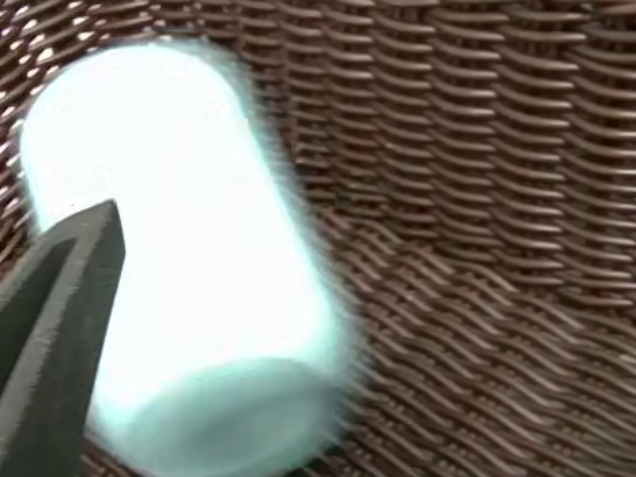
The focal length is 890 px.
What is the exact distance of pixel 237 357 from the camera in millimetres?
199

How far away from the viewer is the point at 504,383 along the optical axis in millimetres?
254

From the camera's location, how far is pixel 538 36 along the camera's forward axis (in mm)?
222

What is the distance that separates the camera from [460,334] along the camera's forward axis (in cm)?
26.7

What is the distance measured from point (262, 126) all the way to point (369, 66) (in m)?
0.060

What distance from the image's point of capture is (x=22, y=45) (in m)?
0.312

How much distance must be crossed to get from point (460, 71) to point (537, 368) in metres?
0.088

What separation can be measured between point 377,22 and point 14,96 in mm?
137

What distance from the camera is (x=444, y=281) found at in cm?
28.2

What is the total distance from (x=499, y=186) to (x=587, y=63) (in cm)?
5.1

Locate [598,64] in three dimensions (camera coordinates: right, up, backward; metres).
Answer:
(0.069, 0.042, -0.216)

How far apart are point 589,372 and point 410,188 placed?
0.079m

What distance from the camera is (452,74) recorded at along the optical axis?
24.7 centimetres

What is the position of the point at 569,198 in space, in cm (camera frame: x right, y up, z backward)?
(7.0, 1.1, -24.6)

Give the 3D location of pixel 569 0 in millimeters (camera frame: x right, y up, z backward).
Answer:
(60, 57, -211)

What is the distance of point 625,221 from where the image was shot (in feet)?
0.783

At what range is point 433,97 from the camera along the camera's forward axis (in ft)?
0.843

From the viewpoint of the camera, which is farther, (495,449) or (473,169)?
(473,169)

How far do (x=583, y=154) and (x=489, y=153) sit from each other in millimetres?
30
